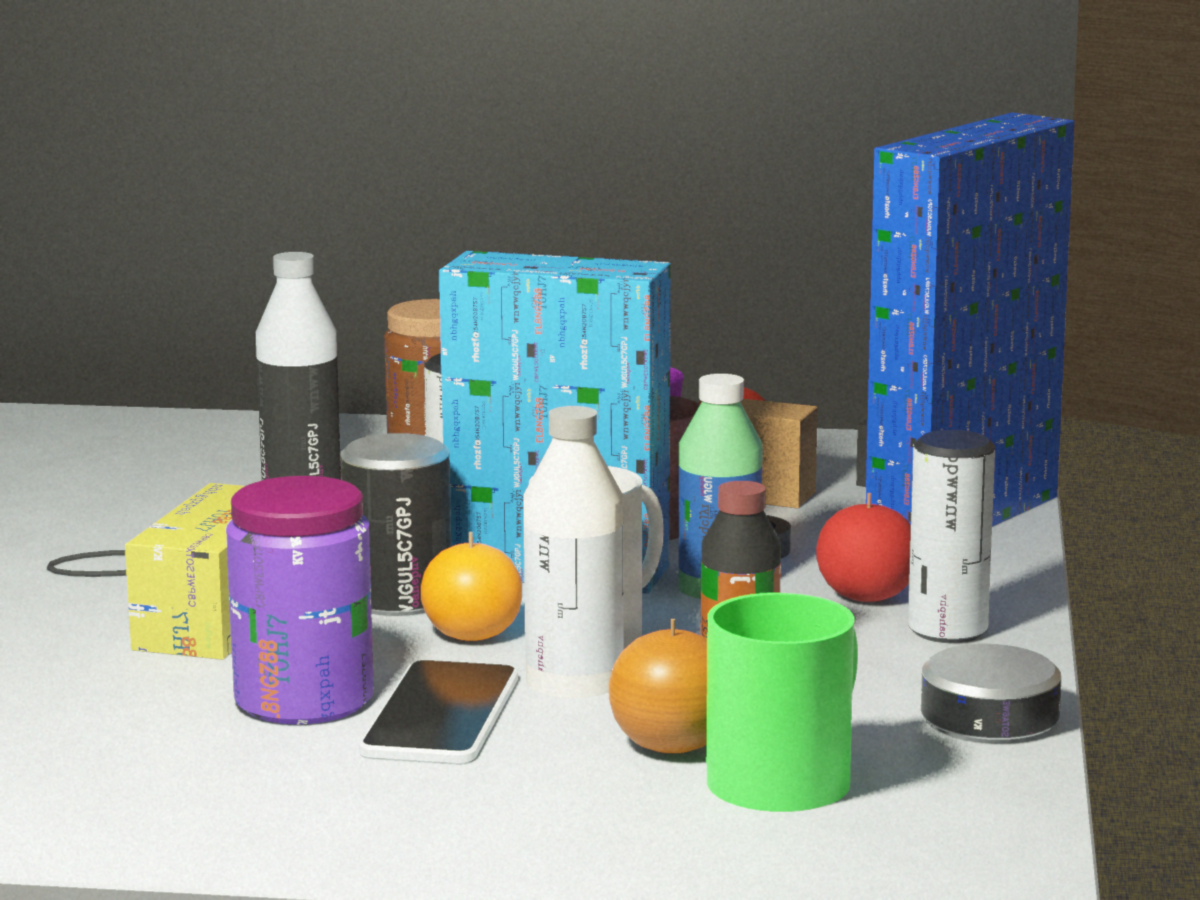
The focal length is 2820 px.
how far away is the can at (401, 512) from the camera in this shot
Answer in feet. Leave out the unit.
6

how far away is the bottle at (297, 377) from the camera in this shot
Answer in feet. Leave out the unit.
7

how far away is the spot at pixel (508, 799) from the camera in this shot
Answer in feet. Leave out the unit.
5

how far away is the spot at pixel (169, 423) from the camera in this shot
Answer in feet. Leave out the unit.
8

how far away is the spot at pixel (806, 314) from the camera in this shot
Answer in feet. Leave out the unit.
8

